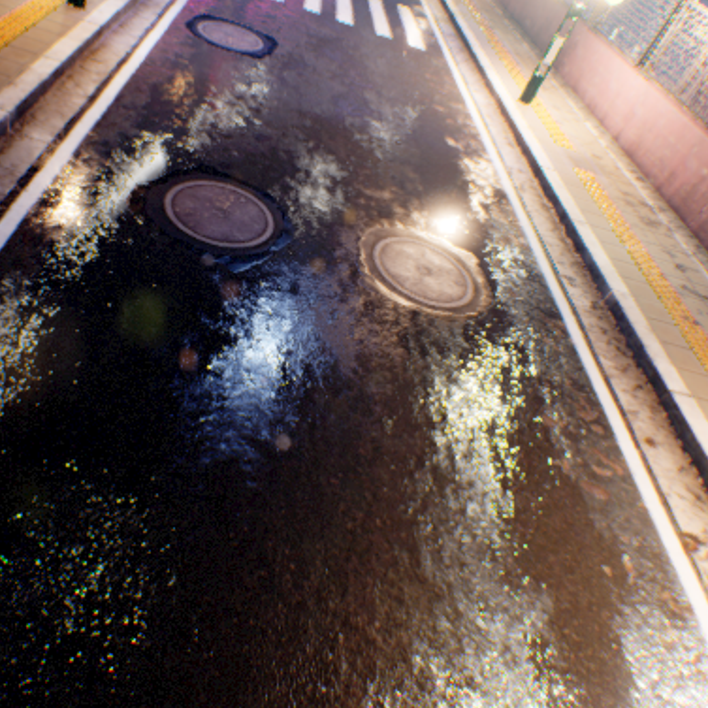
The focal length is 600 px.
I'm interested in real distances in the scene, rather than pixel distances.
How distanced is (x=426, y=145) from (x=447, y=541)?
5923mm

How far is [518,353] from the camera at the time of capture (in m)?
5.62

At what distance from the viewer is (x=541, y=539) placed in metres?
4.27

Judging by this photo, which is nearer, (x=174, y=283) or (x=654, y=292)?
(x=174, y=283)

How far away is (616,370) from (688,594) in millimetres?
2103

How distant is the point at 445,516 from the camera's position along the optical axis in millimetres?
4085

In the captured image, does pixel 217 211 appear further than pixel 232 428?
Yes

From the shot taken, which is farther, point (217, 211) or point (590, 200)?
point (590, 200)

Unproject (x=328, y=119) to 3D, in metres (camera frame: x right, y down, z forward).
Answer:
(-0.35, -3.17, 7.77)

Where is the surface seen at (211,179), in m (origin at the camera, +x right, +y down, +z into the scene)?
(-1.44, -1.76, 5.77)

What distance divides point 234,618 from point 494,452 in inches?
89.6

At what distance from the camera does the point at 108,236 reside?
4643mm

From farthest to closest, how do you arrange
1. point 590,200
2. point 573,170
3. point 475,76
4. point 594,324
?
1. point 475,76
2. point 573,170
3. point 590,200
4. point 594,324

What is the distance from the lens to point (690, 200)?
8.64m

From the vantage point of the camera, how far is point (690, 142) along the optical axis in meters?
8.85

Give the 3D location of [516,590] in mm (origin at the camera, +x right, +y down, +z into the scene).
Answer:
(929, 1361, 3932)

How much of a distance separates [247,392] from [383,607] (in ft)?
5.02

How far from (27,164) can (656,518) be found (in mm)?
5744

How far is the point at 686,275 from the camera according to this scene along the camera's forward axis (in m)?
7.59

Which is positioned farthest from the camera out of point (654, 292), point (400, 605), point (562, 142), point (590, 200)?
point (562, 142)

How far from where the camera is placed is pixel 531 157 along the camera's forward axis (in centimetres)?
885

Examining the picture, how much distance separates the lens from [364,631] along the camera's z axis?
338 centimetres

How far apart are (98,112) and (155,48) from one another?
2.26m
